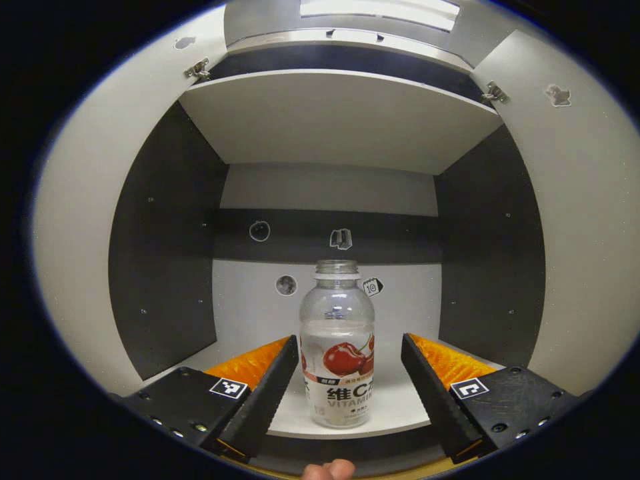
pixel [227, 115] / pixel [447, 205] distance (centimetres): 44.8
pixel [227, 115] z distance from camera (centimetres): 25.4
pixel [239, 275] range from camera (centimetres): 38.0
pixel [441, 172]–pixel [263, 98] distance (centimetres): 39.3
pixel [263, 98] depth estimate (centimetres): 22.4
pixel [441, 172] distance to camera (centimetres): 39.5
